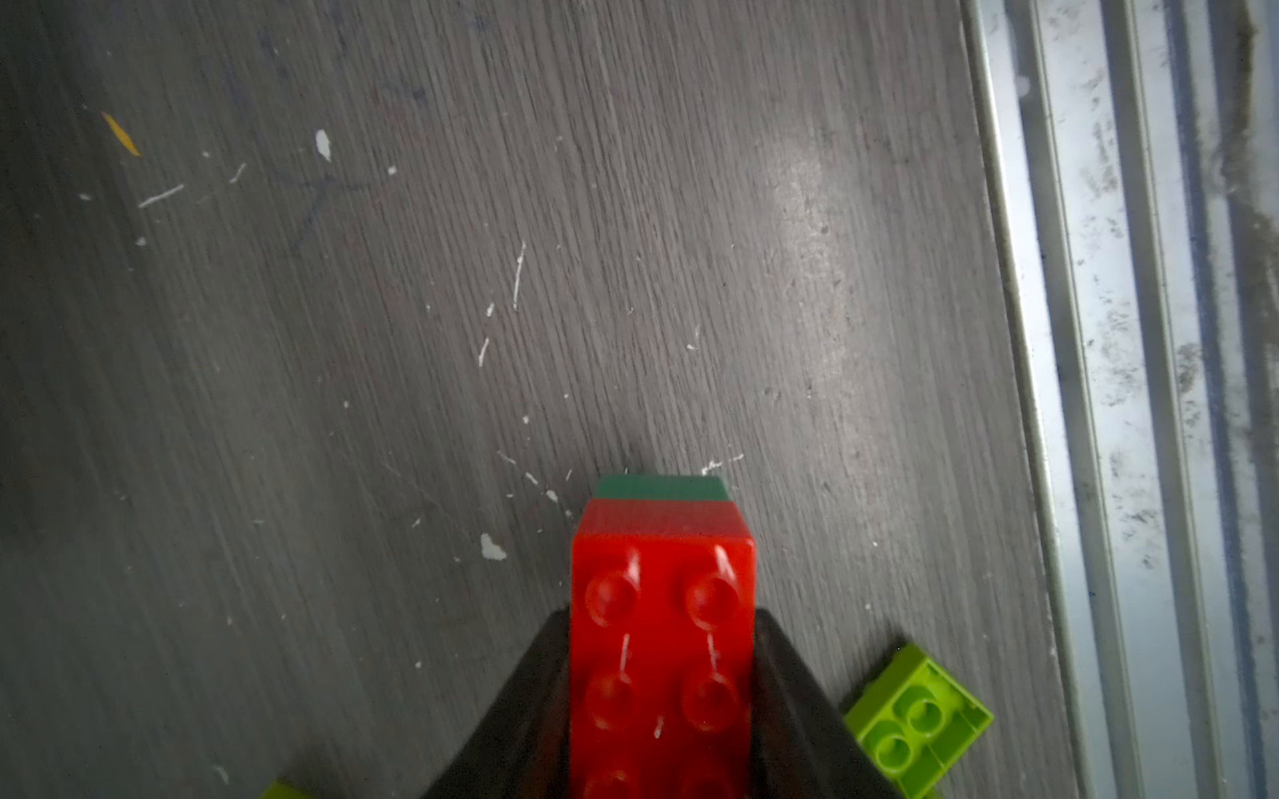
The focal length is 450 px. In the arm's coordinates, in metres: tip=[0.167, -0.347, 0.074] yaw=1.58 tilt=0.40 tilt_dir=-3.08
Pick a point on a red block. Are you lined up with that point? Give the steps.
Red block: at (661, 623)
Where the gripper would land: (651, 637)
Error right in the image ≈ 0.002 m
Error up in the image ≈ 0.017 m
Image right, in the arm's axes = (cos(yaw), sin(yaw)) = (cos(1.58), sin(1.58)) = (-0.009, 1.000)
Image up, in the arm's axes = (-sin(yaw), cos(yaw)) = (-1.000, -0.009)
Move = error right · image right + error up · image up = 0.002 · (-0.009, 1.000) + 0.017 · (-1.000, -0.009) = (-0.017, 0.002) m
Goal = tip + move = (0.167, -0.347) + (-0.017, 0.002) = (0.150, -0.345) m
Length of the move = √((-0.017)² + 0.002²) = 0.017 m
Lined up (within 0.02 m)? 0.017 < 0.02, so yes
